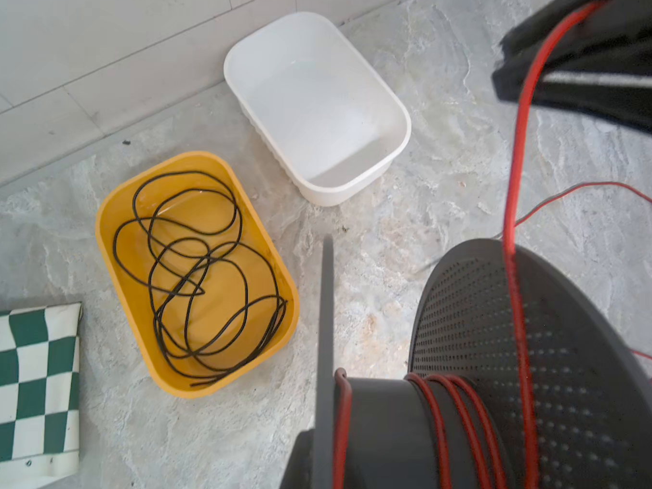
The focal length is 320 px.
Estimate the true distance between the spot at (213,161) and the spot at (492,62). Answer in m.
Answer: 0.453
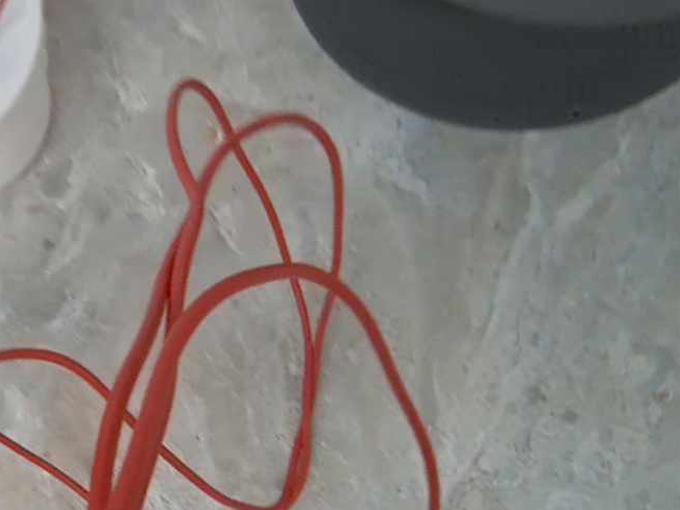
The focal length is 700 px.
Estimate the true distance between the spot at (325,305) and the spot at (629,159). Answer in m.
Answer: 0.133
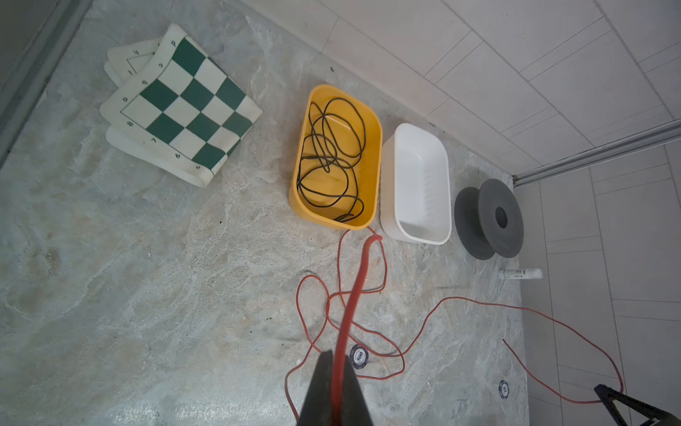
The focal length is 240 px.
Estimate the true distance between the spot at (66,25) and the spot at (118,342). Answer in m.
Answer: 0.418
